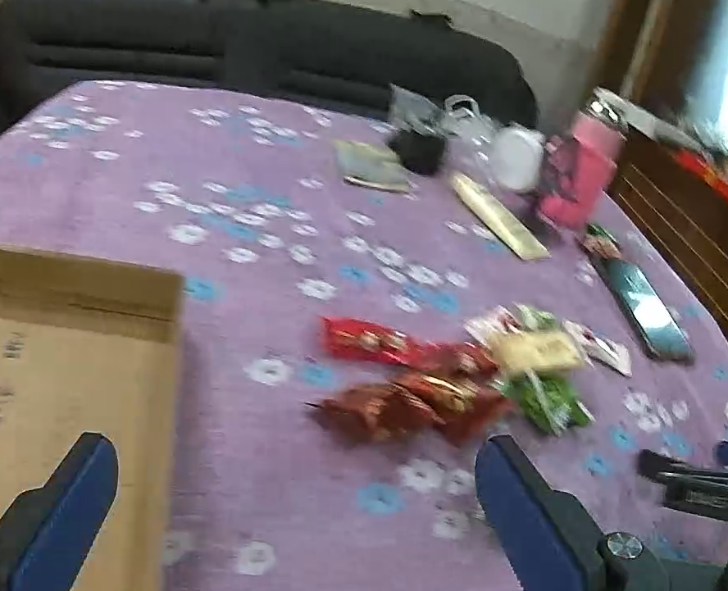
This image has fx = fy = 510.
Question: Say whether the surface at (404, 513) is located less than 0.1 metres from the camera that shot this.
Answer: no

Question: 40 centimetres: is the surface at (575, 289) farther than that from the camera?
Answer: yes

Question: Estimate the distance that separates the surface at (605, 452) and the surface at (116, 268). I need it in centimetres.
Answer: 35.1 centimetres

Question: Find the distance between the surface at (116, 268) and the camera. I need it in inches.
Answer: 10.8 inches

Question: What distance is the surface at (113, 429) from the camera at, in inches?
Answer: 9.0 inches

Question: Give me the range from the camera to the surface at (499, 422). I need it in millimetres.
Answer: 320 millimetres

